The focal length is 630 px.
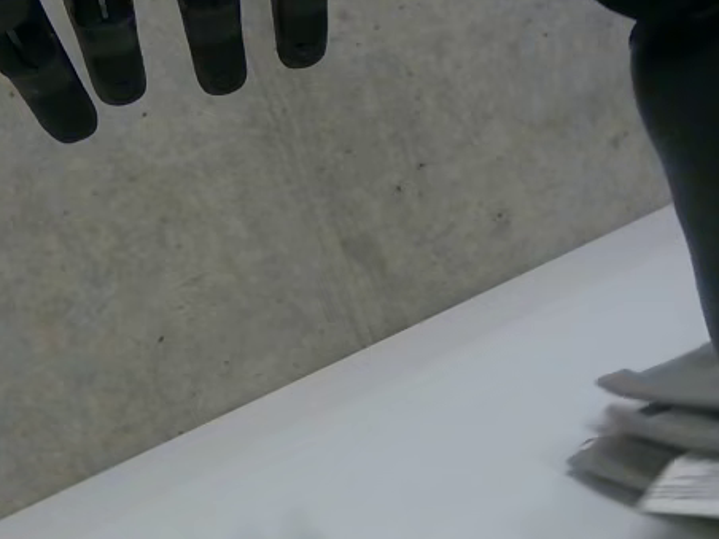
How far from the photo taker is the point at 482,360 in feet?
1.683

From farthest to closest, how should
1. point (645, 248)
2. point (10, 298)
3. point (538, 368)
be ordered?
point (645, 248)
point (10, 298)
point (538, 368)

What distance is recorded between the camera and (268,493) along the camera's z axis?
1.353 feet

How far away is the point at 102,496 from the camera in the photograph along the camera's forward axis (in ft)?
1.721

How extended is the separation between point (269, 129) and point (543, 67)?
1.174 feet

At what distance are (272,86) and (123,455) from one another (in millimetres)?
416

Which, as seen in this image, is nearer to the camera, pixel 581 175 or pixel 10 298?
pixel 10 298

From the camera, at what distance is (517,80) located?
78.1cm

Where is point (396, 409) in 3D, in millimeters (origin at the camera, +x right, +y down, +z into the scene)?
(28, 107, 477)

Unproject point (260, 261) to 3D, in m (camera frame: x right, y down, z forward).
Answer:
(-0.107, -0.008, 0.664)

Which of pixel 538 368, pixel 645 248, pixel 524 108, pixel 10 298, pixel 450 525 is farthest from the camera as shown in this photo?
pixel 524 108

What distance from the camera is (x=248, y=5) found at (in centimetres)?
66.7

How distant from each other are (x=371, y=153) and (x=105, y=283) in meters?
0.320

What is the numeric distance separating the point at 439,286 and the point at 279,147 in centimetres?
24.4

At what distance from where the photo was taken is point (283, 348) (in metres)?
0.671

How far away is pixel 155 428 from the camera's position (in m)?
0.621

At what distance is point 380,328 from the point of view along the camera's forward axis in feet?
2.333

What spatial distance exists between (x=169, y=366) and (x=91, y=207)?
177mm

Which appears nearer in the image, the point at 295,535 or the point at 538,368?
the point at 295,535

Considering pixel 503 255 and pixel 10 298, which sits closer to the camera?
pixel 10 298

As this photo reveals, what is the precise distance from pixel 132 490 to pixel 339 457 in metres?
0.209

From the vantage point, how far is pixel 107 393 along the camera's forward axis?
1.988 feet

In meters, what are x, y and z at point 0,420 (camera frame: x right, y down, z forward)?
(-0.345, 0.145, 0.571)
